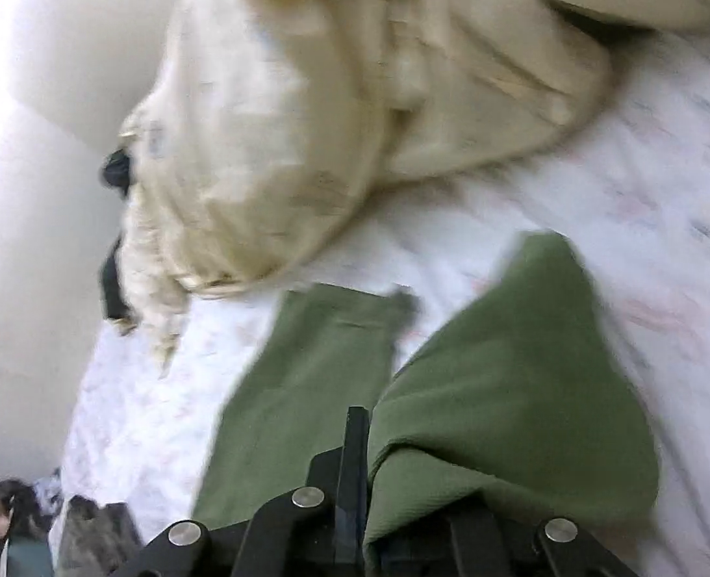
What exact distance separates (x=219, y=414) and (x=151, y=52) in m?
0.941

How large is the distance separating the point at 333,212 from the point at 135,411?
2.029 feet

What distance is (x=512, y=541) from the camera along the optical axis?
0.062 meters

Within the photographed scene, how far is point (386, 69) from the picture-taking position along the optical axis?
30.2 cm

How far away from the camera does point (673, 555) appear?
11.4 centimetres

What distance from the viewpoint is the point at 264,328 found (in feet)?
1.615

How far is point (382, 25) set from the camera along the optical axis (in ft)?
0.899

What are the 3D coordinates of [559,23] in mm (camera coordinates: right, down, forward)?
(170, -232, 253)

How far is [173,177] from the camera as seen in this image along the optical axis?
0.444 m

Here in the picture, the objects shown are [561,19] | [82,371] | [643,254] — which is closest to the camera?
[643,254]

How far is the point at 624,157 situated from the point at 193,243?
1.676ft

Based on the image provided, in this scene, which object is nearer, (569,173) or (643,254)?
(643,254)

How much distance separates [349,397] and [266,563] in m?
0.280

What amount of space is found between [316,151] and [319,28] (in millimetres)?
117

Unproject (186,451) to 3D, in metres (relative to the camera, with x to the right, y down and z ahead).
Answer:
(-0.238, 0.222, 0.490)

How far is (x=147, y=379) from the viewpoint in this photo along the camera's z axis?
743 mm

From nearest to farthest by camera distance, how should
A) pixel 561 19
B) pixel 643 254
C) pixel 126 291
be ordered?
pixel 643 254
pixel 561 19
pixel 126 291

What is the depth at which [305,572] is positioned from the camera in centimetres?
6.1

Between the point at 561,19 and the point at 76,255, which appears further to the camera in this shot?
the point at 76,255

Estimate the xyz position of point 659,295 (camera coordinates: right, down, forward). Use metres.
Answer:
(0.179, 0.001, 0.186)

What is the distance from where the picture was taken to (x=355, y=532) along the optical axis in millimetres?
68

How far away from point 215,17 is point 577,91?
348 mm

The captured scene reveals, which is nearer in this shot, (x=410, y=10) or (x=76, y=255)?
(x=410, y=10)
